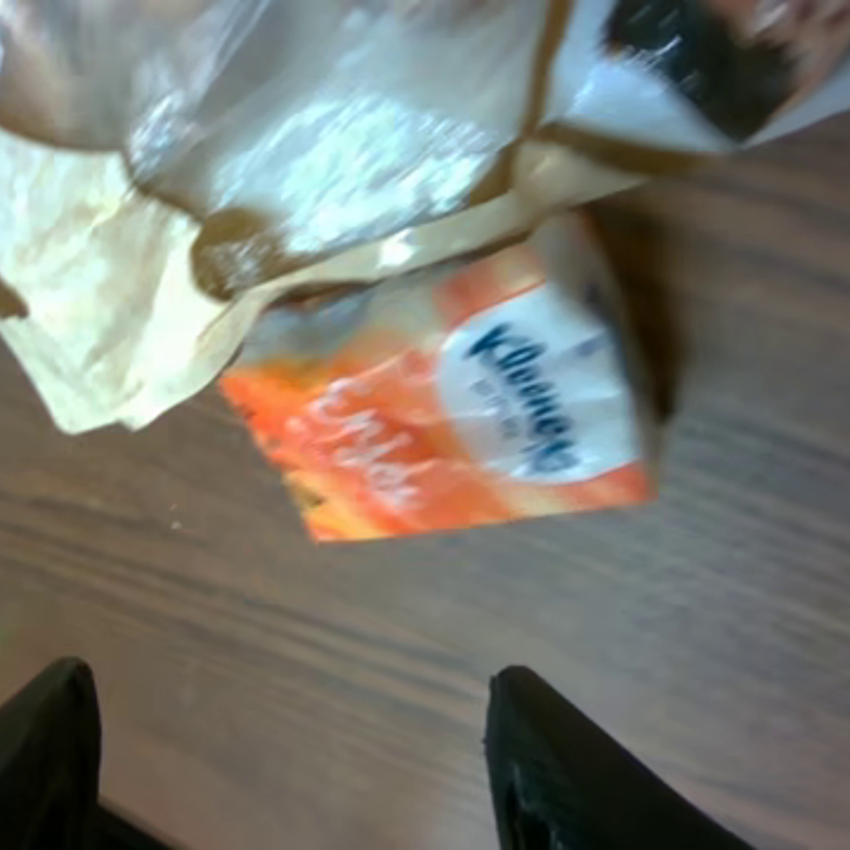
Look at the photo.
the packet at (437, 397) physical width: 48 mm.
the packet at (437, 397) longest dimension: 70 mm.
the packet at (437, 397) depth from viewpoint: 130 mm.
